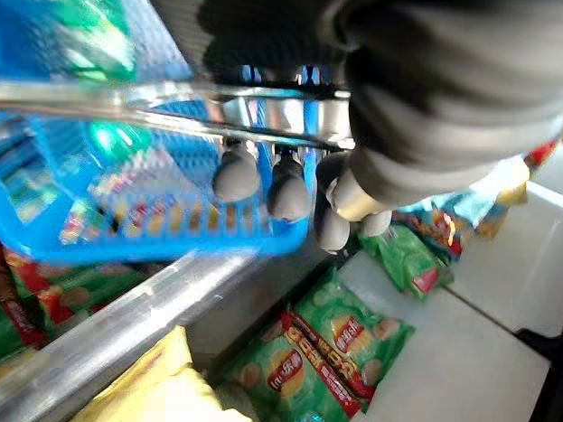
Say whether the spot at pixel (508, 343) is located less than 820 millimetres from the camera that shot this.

Yes

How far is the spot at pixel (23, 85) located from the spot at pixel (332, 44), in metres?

Just about 0.119 metres.

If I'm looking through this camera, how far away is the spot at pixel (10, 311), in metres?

I'd say 0.468 metres.

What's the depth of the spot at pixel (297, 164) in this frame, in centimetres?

Around 13.5 centimetres.

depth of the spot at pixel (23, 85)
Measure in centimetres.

11.2 centimetres or so.

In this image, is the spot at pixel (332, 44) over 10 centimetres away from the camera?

No

